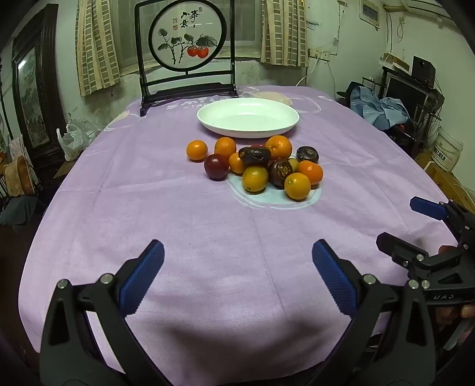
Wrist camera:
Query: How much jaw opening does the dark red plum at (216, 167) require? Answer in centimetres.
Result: 3.8 cm
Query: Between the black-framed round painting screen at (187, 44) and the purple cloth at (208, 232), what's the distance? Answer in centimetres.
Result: 63.0 cm
